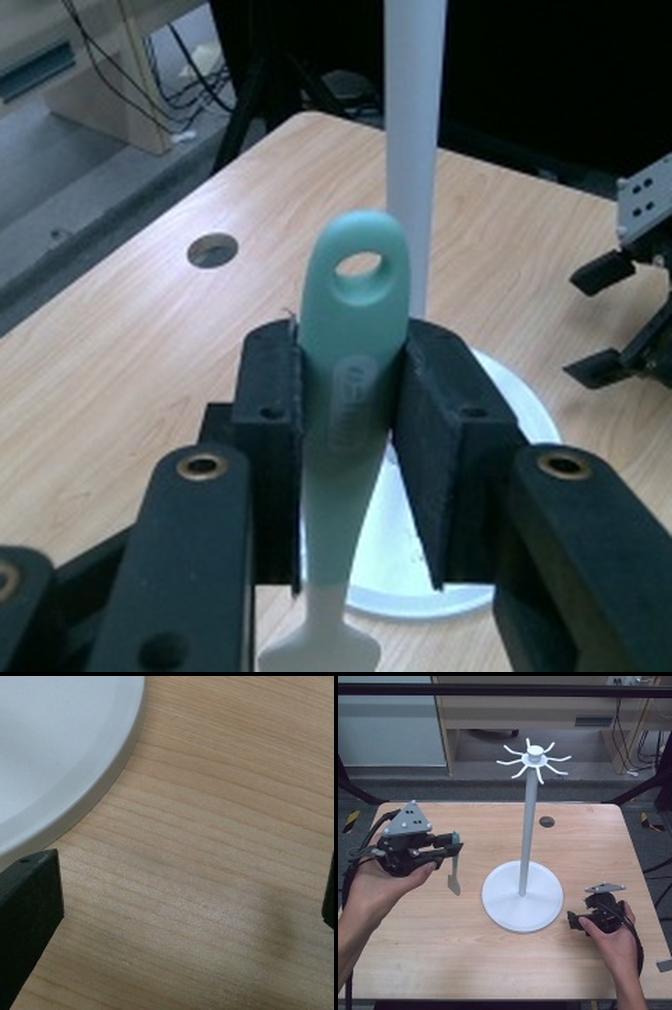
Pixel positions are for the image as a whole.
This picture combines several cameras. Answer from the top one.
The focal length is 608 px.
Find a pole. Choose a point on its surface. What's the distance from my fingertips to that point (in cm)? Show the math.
Where the fingertips would meet: at (341, 370), depth ≈ 11.2 cm
Pole: at (416, 139), depth ≈ 21.7 cm
Ahead = object depth − fingertip depth = 21.7 − 11.2 = 10.5 cm
Right of the fingertips ≈ 3.7 cm
Down from the fingertips ≈ -7.7 cm
Total distance = √(ahead² + right² + down²) = √(10.5² + 3.7² + (-7.7)²) = 13.5 cm
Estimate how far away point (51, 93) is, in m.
2.017
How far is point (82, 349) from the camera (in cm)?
52.2
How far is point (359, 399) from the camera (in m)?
0.103
